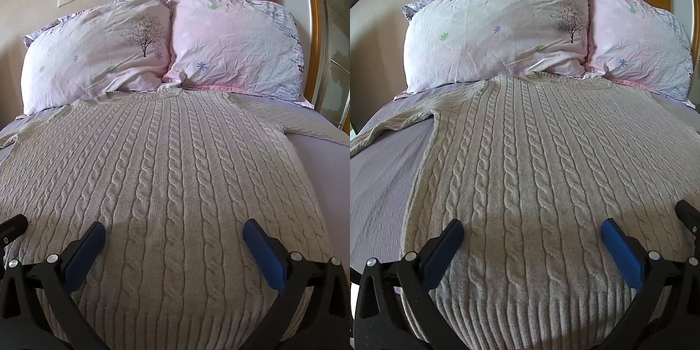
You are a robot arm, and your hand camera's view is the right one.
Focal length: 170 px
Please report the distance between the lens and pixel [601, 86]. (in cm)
Pixel [601, 86] sits about 32 cm away.
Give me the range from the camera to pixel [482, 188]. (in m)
0.14 m or so.
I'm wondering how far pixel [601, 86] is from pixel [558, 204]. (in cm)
About 35 cm, straight-line.
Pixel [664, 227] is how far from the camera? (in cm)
I'd say 10 cm.
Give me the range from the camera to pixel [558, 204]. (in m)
Pixel [558, 204] sits about 0.13 m away.
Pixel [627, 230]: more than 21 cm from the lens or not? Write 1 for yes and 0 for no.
0
